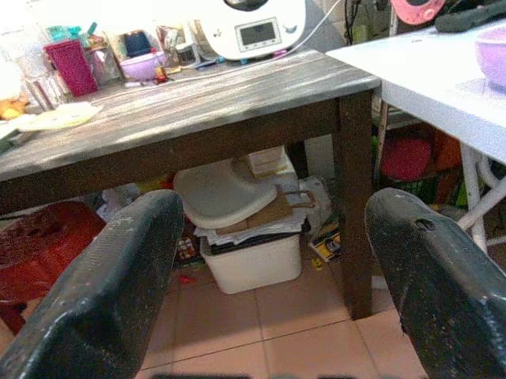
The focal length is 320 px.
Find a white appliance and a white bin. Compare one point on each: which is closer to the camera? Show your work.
White appliance: pixel (243, 29), depth ~ 85.1 cm
White bin: pixel (267, 264), depth ~ 103.2 cm
Compare the depths: 85.1 < 103.2
Closer: white appliance
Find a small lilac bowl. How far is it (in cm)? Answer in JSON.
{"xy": [491, 41], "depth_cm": 34.1}
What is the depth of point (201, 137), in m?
0.56
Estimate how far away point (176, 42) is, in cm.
101.5
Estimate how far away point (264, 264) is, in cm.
103.2
